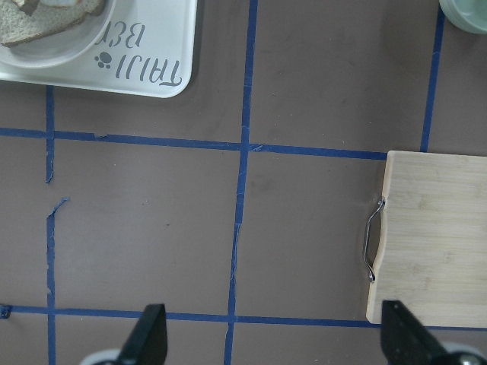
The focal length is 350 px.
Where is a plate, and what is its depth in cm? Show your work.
Pixel: (55, 49)
Edge pixels: (9, 64), (108, 21)
Size in pixels = √((108 − 9)² + (64 − 21)²) = 108 px
True size ≈ 13.2 cm
Depth = focal length × true size ÷ size in pixels = 350 × 13.2 ÷ 108 = 42.8 cm
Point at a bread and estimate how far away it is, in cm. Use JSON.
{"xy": [19, 28], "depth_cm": 40.5}
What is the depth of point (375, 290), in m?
0.480
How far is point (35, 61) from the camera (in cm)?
43.0
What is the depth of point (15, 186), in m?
0.447
